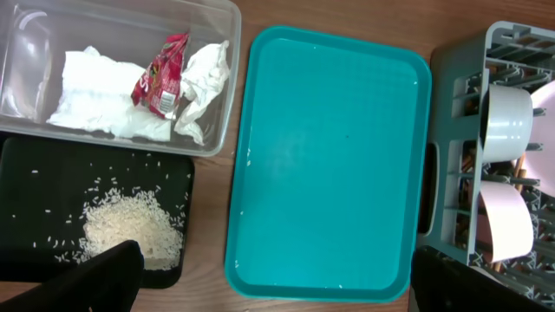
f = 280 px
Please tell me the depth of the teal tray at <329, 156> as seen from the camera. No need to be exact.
0.45 m
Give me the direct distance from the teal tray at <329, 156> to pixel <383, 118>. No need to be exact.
0.11 m
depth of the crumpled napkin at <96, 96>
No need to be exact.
0.38 m
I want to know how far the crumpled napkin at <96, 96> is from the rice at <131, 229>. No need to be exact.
0.19 m
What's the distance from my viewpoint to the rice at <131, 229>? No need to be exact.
0.40 m
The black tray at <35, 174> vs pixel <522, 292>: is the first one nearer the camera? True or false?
true
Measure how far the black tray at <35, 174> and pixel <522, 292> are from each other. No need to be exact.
0.80 m
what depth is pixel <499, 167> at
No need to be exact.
0.47 m
